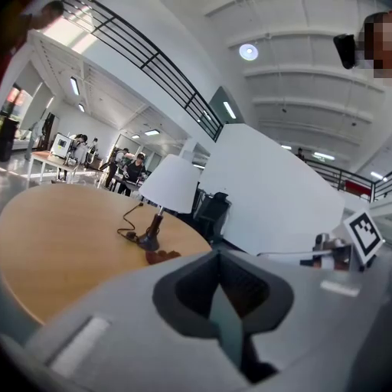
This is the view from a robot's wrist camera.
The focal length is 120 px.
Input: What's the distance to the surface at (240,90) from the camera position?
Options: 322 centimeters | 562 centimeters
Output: 322 centimeters
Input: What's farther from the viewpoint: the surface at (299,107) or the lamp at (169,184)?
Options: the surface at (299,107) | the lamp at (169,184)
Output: the surface at (299,107)
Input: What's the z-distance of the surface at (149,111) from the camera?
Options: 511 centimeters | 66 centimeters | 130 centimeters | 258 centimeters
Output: 258 centimeters
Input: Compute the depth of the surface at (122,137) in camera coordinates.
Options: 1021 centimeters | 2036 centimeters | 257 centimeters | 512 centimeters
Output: 512 centimeters
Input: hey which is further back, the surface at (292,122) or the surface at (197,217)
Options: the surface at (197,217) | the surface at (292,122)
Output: the surface at (292,122)
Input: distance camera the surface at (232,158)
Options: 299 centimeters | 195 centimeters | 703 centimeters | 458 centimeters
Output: 299 centimeters
